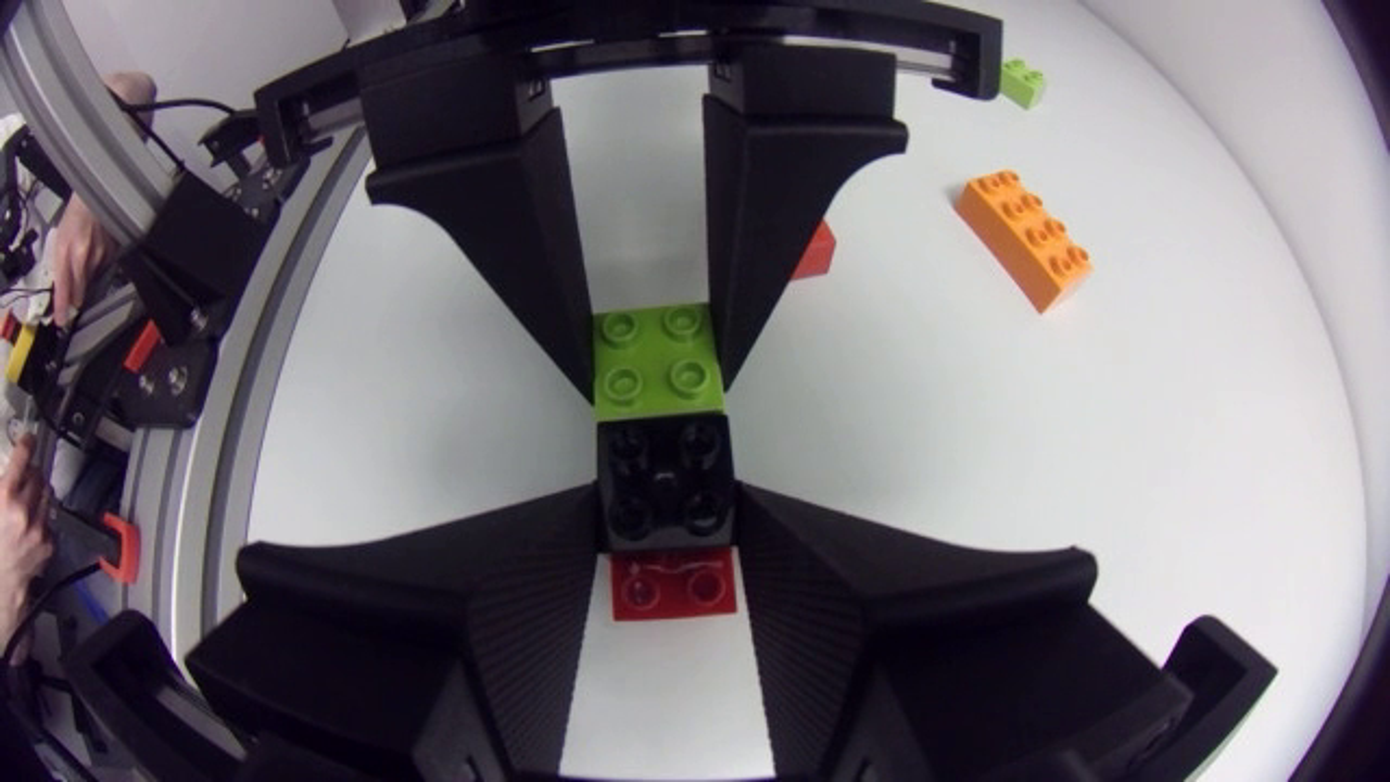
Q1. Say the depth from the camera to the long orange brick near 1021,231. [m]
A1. 0.164

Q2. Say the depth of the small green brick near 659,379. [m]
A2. 0.120

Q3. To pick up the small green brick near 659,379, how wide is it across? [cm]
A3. 3.0

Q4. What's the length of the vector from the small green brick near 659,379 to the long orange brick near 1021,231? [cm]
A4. 16.5

